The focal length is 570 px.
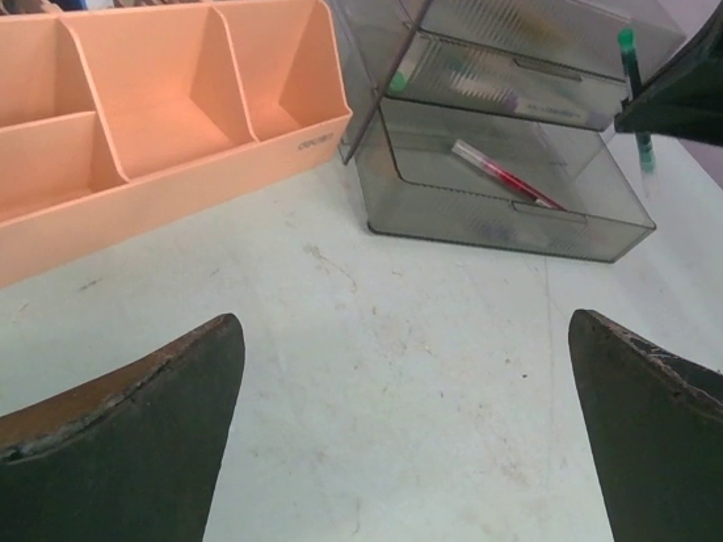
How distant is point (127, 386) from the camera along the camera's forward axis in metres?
0.10

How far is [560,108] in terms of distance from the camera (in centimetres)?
44.4

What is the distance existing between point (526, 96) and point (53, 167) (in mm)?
318

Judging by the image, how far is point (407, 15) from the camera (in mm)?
333

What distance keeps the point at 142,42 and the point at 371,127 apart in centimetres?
14.6

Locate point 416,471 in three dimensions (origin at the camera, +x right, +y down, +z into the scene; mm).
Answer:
(28, 101, 285)

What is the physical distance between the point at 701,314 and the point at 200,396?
493 millimetres

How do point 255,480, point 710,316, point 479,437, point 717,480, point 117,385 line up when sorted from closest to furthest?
point 717,480 → point 117,385 → point 255,480 → point 479,437 → point 710,316

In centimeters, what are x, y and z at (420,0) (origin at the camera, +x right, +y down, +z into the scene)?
(3.4, -15.7, 32.1)

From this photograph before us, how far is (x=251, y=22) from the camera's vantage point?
333mm

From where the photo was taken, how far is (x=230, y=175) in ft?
1.06

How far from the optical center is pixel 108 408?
0.293 feet

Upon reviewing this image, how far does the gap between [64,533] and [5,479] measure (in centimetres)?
1.5

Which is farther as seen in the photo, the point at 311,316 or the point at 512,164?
the point at 512,164

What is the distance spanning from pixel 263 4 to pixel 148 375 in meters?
0.28

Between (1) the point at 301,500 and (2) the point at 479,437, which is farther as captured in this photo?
(2) the point at 479,437

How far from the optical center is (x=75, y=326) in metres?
0.26

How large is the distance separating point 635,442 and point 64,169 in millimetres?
267

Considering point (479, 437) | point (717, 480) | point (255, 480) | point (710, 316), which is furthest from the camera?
point (710, 316)

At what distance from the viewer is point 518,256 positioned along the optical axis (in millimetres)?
425

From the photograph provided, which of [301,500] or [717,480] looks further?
[301,500]

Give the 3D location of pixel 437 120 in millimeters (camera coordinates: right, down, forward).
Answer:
(57, -112, 411)

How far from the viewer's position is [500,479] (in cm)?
30.0
